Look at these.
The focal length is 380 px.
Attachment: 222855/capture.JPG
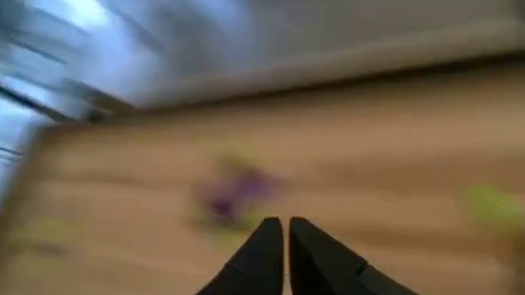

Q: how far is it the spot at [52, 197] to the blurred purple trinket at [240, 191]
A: The straight-line distance between the spot at [52, 197] and the blurred purple trinket at [240, 191] is 0.330 metres.
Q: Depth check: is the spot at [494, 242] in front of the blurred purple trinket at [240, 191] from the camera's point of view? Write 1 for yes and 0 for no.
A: 1
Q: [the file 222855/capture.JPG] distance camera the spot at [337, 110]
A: The scene depth at the spot at [337, 110] is 0.342 metres.
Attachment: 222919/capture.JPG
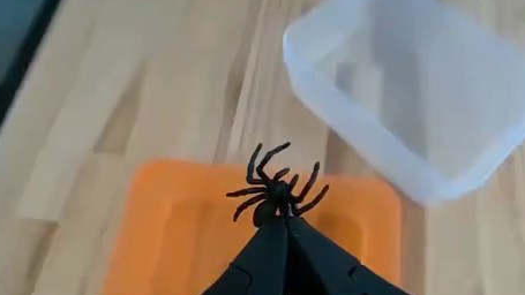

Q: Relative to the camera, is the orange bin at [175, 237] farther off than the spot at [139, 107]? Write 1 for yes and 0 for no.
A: 0
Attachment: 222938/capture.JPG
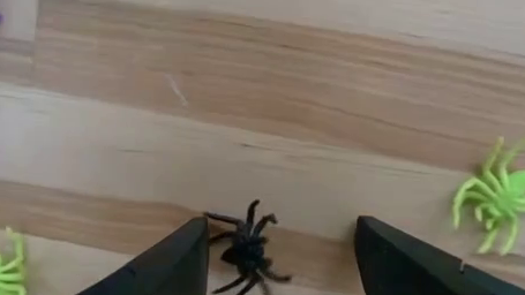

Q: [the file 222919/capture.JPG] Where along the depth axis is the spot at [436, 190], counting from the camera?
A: Along the camera's viewing axis, the spot at [436, 190] is 0.273 metres out.
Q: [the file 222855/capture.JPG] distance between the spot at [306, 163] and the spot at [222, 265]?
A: distance from the spot at [306, 163] to the spot at [222, 265] is roughly 0.120 metres
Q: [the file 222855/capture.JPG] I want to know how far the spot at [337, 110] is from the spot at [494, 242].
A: Taking depth into account, the spot at [337, 110] and the spot at [494, 242] are 0.162 metres apart.
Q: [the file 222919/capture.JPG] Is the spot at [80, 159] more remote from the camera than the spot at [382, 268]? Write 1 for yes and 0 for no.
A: 1
